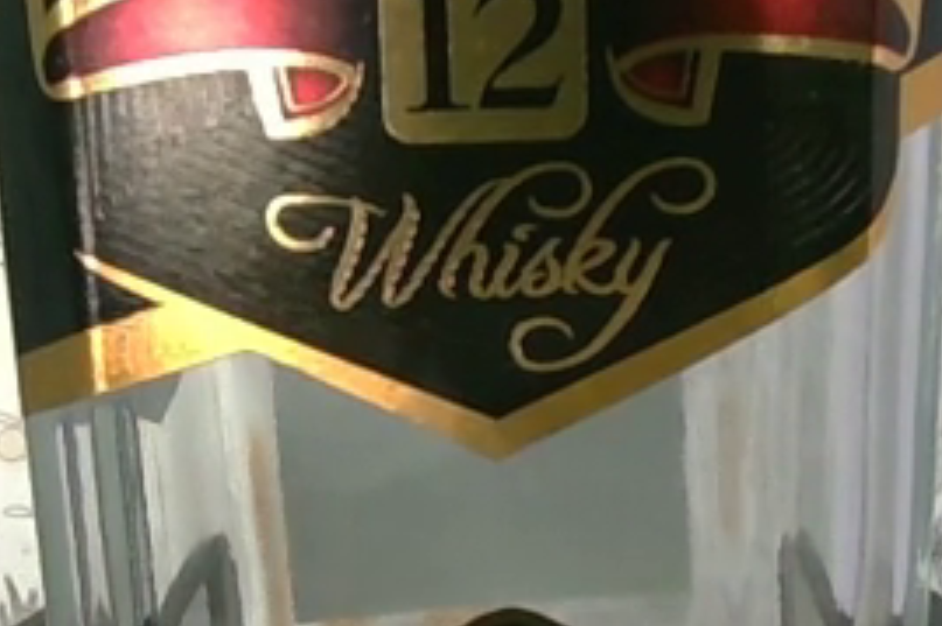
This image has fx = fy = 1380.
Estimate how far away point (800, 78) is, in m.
0.08
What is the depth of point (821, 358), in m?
0.09
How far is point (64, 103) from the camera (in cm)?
8.2
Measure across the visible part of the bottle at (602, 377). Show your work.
Actual size: about 6.0 cm
Edge pixels: (22, 377), (933, 377)
Size in pixels = 933 - 22 = 911 px
